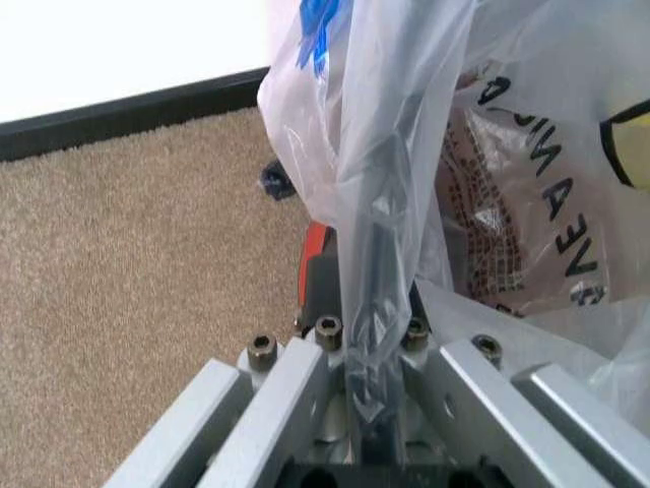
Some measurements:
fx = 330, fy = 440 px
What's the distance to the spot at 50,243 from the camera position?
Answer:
40.5 centimetres
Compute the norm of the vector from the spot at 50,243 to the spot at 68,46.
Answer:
18.7 centimetres
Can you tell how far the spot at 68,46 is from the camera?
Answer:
32.7 centimetres
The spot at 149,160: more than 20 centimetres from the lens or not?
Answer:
Yes
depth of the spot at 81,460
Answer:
36.3 centimetres
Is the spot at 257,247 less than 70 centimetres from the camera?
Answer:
Yes
